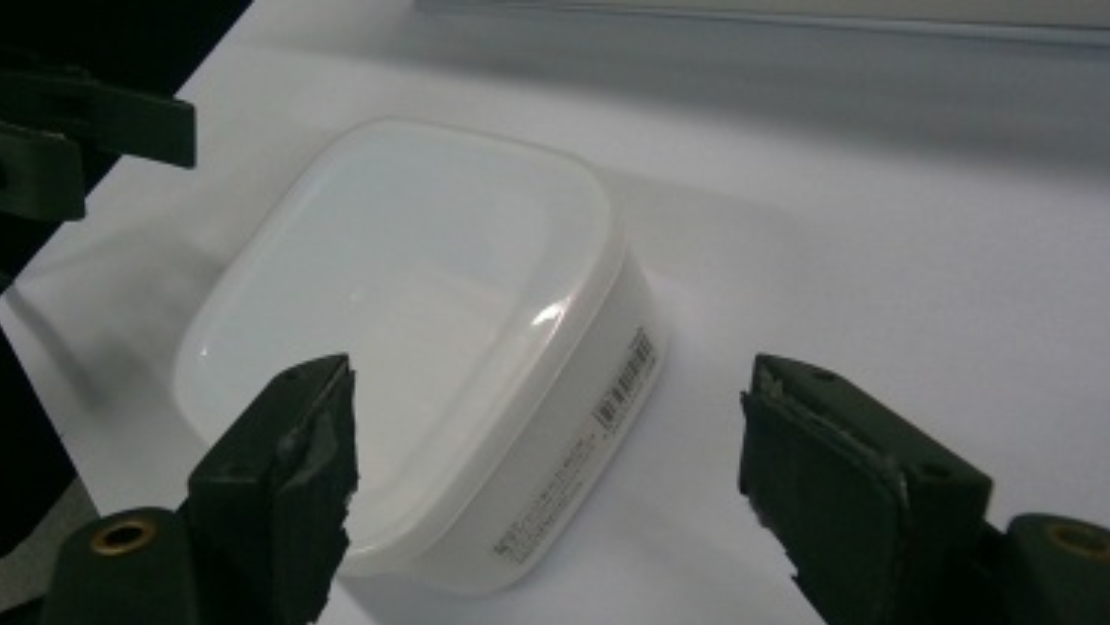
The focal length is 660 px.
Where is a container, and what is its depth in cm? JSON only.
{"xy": [413, 304], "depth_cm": 16.5}
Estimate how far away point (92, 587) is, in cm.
6.1
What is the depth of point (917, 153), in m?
0.187
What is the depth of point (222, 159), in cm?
39.9
